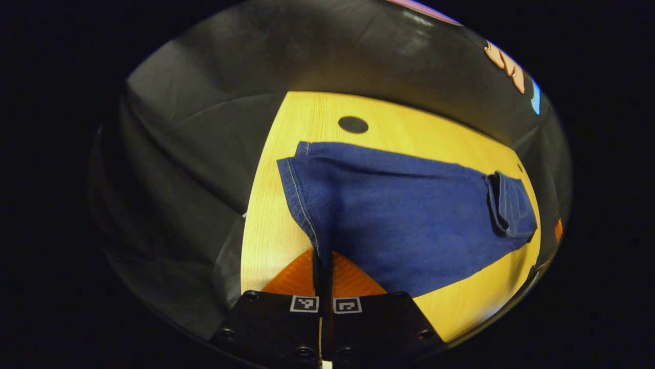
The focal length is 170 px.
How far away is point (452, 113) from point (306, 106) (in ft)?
1.288

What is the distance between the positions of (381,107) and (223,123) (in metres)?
0.366

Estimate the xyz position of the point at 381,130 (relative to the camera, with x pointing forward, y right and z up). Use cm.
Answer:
(25.6, 9.4, 11.2)

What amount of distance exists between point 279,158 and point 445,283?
282 mm

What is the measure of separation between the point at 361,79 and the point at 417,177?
0.242m

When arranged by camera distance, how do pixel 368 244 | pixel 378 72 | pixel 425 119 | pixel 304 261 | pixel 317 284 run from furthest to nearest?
pixel 425 119, pixel 378 72, pixel 368 244, pixel 304 261, pixel 317 284

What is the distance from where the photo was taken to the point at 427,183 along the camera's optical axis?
0.667 ft

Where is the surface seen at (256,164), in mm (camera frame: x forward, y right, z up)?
(433, -203, 76)

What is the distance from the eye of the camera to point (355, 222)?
0.540 feet

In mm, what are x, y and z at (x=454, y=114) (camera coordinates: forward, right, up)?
(306, 355, 232)

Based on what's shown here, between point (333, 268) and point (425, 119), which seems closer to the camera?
point (333, 268)

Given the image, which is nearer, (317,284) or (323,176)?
(317,284)

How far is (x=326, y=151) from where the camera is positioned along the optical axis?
0.202 m

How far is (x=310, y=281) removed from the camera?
0.087 meters

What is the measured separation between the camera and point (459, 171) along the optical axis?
22.2 cm

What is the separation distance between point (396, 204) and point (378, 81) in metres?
0.279

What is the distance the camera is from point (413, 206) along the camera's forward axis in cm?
18.2

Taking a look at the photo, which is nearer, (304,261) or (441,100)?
(304,261)

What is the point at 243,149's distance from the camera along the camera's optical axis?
15.24 inches

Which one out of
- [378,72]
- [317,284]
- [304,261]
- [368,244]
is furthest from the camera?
[378,72]

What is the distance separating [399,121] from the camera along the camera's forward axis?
279 millimetres

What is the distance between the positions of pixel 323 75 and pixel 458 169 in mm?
322

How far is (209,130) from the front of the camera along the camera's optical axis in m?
0.305
